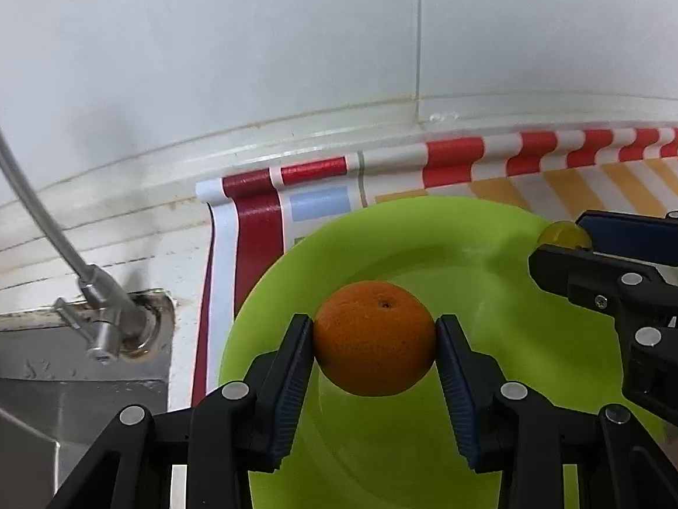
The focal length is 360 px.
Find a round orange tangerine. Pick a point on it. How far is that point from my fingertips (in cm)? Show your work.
Where the fingertips would meet: at (373, 326), depth: about 13.1 cm
Round orange tangerine: at (375, 345), depth: about 9.9 cm
Forward = object depth - fingertip depth = 9.9 - 13.1 = -3.2 cm
Right of the fingertips: about 0.1 cm
Down from the fingertips: about -0.2 cm
Total distance = sqrt(forward^2 + right^2 + down^2) = sqrt((-3.2)^2 + 0.1^2 + (-0.2)^2) = 3.2 cm
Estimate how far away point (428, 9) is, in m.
0.187
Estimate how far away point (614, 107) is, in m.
0.261
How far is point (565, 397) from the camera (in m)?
0.143
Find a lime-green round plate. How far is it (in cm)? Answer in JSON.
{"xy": [413, 508], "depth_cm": 11.4}
